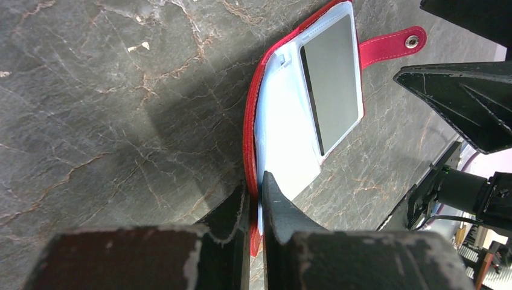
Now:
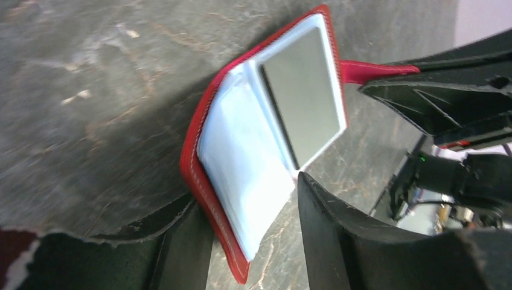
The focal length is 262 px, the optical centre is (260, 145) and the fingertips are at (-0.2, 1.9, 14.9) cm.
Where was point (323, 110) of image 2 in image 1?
[346, 95]
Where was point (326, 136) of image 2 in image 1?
[348, 122]
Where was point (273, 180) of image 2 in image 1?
[302, 159]
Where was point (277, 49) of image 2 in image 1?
[315, 33]
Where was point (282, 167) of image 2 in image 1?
[310, 149]
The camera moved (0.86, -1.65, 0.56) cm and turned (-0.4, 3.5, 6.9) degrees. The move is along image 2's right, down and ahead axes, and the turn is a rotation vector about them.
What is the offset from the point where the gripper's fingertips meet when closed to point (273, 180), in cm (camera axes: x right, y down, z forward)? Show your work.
Same point in image 1: (302, 159)
Lens distortion: small
Corrected for the turn = (302, 159) rotated by (0.4, -3.5, -6.9) degrees = (287, 153)
Parallax in y = 153 - 180 = -27 px
Pixels from centre = 153 - 145 = 8 px
Depth = (focal length * move down - pixels from centre * move ahead) / parallax = (262 * (-1.65) - 8 * 0.56) / (-27) = (-432.3 - 4.48) / (-27) = -436.78 / (-27) = 16.2 cm
Right of the camera = (x - centre x) * depth / focal length = (273 - 260) * 16.2 / 262 = 0.8 cm
Down from the camera = (y - centre y) * depth / focal length = (180 - 145) * 16.2 / 262 = 2.2 cm
From the fingertips = (right, down, depth) - fingertips = (0.8, 2.2, 16.2) - (-0.2, 1.9, 14.9) = (1.0, 0.3, 1.3) cm
Between the fingers? maybe
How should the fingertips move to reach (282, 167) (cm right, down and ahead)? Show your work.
Same point in image 1: (310, 149)
Lens distortion: small
Corrected for the turn = (310, 149) rotated by (0.4, -3.5, -6.9) degrees = (294, 142)
Parallax in y = 142 - 167 = -25 px
Pixels from centre = 142 - 145 = -3 px
Depth = (focal length * move down - pixels from centre * move ahead) / parallax = (262 * (-1.65) - (-3) * 0.56) / (-25) = (-432.3 - (-1.68)) / (-25) = -430.62 / (-25) = 17.2 cm
Right of the camera = (x - centre x) * depth / focal length = (282 - 260) * 17.2 / 262 = 1.4 cm
Down from the camera = (y - centre y) * depth / focal length = (167 - 145) * 17.2 / 262 = 1.4 cm
From the fingertips = (right, down, depth) - fingertips = (1.4, 1.4, 17.2) - (-0.2, 1.9, 14.9) = (1.6, -0.5, 2.3) cm
Between the fingers? no
